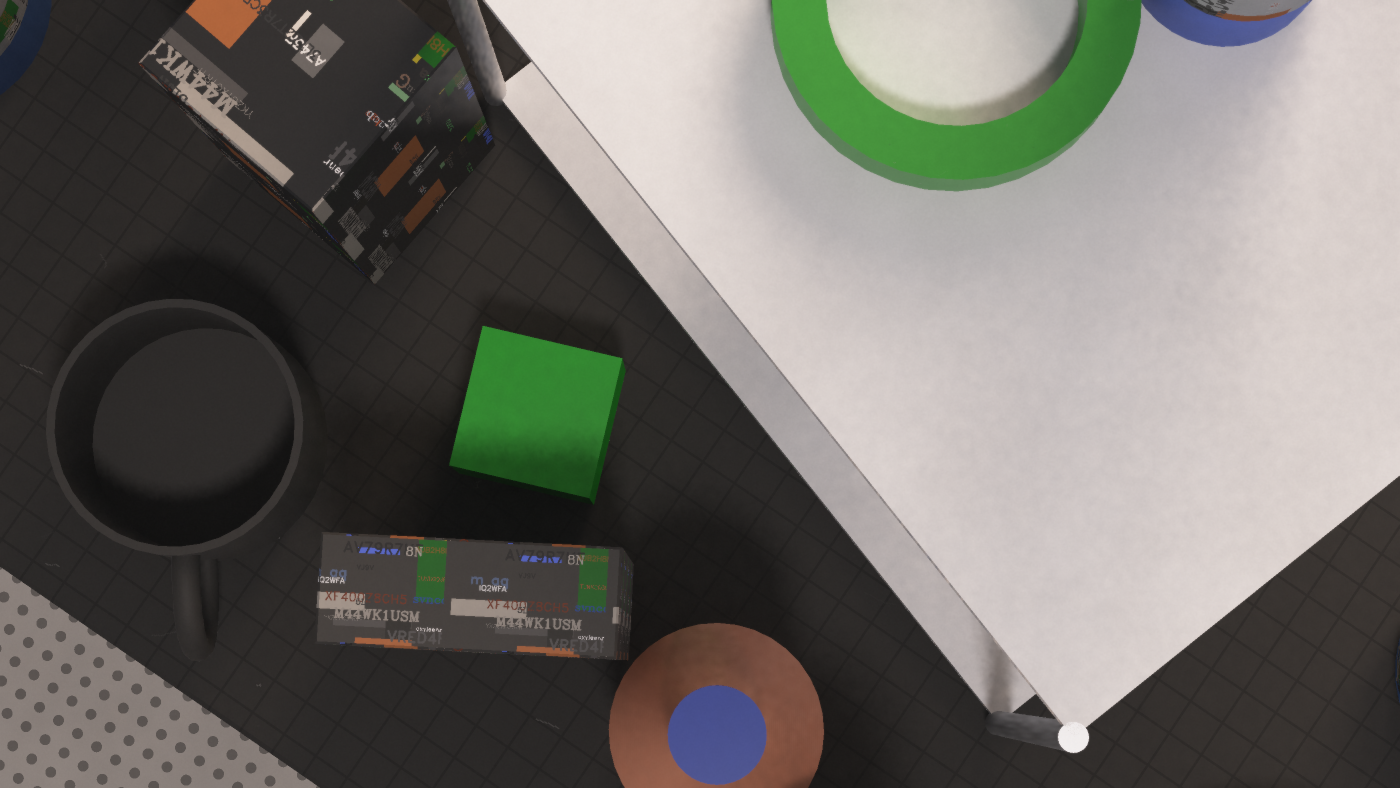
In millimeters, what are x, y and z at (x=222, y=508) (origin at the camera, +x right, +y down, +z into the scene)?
(-176, 42, 1248)

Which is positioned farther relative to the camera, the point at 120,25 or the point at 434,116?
the point at 120,25

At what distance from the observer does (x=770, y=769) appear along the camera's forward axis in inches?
41.76

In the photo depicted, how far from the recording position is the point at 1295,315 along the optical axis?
0.998m

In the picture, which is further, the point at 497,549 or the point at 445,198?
the point at 445,198

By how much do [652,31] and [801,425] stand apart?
10.78 inches

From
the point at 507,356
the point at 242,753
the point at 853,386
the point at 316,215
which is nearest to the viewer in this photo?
the point at 853,386

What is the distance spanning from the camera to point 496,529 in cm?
125.1

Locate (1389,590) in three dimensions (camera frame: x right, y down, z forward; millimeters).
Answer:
(255, 73, 1249)

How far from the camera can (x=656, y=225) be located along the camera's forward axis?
1252 mm

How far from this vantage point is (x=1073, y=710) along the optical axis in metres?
0.989

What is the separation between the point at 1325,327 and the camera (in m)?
0.998

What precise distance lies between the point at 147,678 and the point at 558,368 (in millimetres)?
745

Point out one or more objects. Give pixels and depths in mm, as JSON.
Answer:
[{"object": "bottle", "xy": [716, 713], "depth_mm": 1024}]

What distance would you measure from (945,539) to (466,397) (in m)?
0.265

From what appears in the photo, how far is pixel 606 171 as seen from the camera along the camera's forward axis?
49.37 inches

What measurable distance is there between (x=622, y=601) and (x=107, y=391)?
9.85 inches

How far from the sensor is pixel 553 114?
49.44 inches
